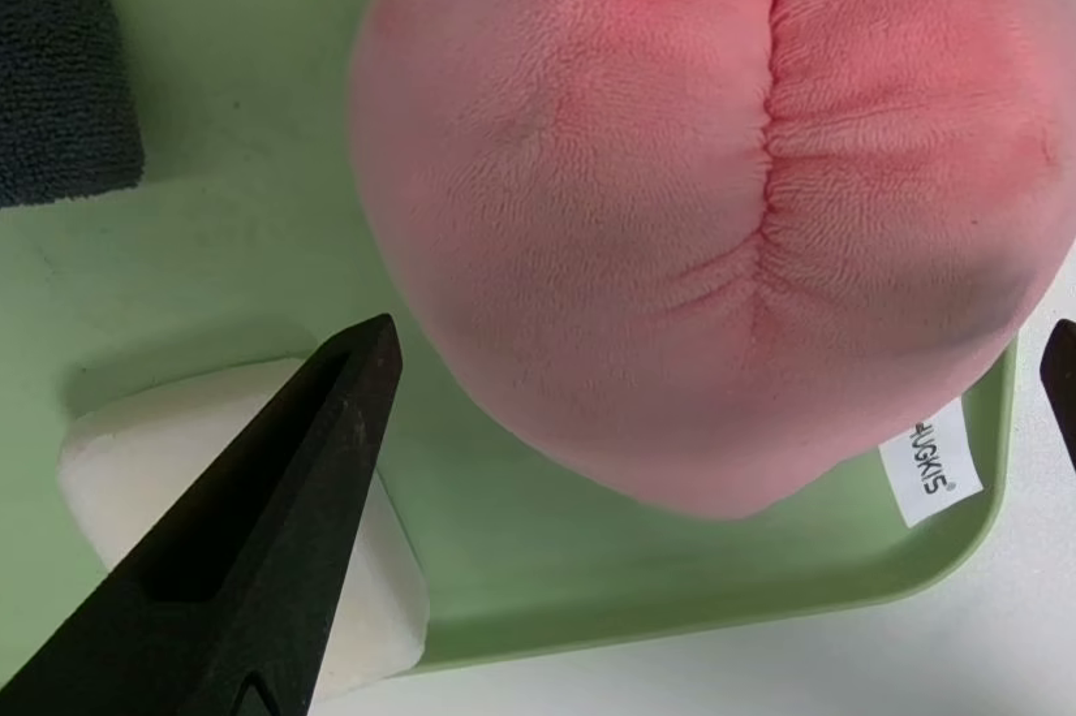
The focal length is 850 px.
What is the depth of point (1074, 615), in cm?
26.3
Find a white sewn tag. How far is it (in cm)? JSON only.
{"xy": [932, 479], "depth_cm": 23.3}
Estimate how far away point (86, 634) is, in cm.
6.9
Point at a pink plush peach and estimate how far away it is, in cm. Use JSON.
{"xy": [717, 199], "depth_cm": 11.4}
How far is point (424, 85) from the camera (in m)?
0.114
